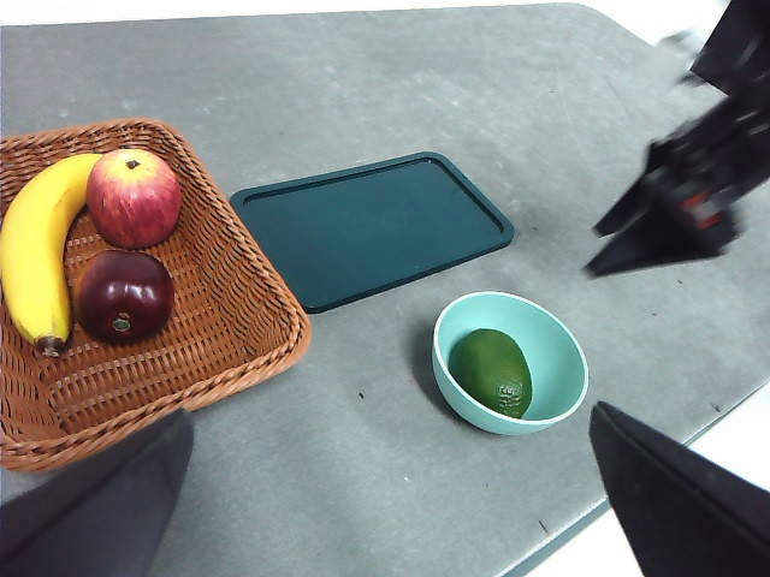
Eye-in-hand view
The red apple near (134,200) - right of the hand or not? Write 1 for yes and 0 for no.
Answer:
0
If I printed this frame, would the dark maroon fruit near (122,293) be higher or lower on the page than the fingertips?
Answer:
higher
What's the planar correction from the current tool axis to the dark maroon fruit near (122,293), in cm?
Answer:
18.2 centimetres to the left, 6.0 centimetres down
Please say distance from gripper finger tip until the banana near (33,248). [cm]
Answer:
37.4 centimetres
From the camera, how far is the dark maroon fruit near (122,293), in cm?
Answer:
36.6 centimetres
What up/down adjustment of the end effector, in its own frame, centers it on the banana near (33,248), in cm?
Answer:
3.8 centimetres down
